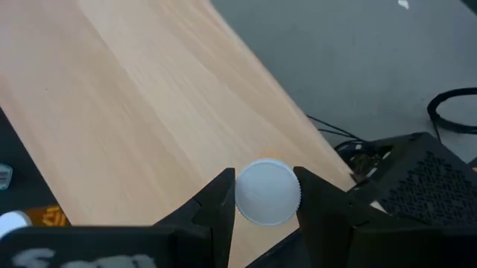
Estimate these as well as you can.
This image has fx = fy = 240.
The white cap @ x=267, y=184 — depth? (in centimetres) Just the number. 9.1
